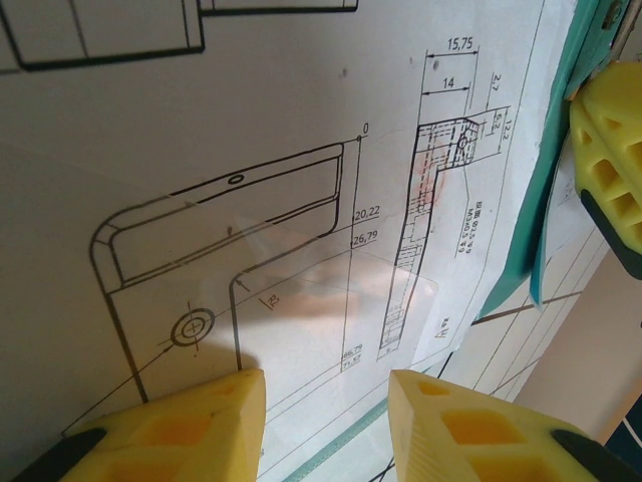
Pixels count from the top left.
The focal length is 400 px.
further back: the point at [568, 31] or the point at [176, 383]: the point at [568, 31]
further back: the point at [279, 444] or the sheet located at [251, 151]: the point at [279, 444]
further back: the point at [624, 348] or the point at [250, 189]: the point at [624, 348]
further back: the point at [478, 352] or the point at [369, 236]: the point at [478, 352]
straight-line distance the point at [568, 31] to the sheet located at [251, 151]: 10.7 centimeters
